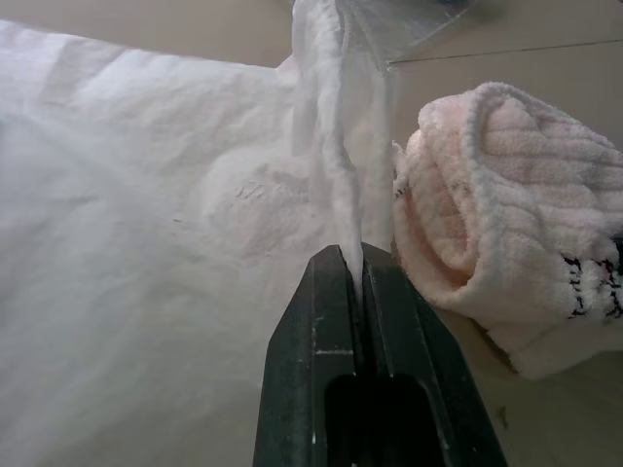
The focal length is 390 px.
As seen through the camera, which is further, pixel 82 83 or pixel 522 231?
pixel 82 83

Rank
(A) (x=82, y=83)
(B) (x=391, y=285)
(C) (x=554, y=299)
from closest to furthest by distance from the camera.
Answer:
(B) (x=391, y=285), (C) (x=554, y=299), (A) (x=82, y=83)

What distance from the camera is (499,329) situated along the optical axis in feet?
0.529

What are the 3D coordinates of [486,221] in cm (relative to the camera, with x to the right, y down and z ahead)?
(6.2, -0.5, 13.6)

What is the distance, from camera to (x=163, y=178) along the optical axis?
162mm

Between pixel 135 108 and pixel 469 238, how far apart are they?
0.169 m

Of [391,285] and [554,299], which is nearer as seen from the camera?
[391,285]

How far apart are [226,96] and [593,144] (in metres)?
0.177

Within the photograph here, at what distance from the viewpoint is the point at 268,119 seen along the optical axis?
19.5 centimetres

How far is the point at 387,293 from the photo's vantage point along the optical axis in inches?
2.74

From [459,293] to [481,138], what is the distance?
64mm

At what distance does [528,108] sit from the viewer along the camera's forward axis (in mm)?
171

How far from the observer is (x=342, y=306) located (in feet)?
0.221

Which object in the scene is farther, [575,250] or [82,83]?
[82,83]

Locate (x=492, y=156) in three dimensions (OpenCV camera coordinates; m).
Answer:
(0.073, -0.032, 0.155)

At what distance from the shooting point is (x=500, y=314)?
0.147 meters

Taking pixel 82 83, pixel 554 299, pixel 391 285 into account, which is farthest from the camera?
pixel 82 83

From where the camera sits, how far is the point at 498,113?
158 mm

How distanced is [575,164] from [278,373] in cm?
16.2

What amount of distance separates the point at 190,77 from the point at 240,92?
0.032 meters

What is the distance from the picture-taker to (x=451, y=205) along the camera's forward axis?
15.6cm

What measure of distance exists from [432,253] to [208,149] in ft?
0.369

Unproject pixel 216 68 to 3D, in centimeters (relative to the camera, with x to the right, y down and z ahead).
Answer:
(-5.5, -9.7, 22.1)
